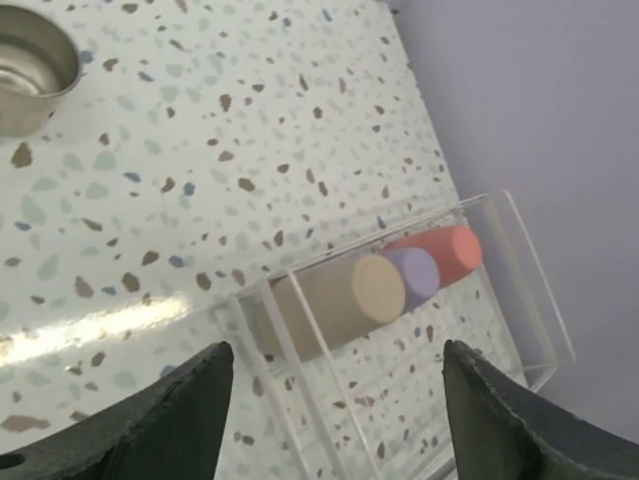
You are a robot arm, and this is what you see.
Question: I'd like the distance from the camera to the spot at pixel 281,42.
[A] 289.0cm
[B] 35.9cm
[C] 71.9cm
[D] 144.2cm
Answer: C

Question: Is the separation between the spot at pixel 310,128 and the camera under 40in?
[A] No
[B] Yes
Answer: B

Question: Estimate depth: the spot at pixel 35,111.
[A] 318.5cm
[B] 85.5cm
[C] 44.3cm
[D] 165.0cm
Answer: C

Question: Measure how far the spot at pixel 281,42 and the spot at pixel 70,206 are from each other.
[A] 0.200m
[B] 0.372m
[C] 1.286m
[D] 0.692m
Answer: B

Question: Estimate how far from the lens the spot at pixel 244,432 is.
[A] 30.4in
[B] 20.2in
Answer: B

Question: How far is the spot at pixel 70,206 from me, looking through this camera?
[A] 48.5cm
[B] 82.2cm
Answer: A

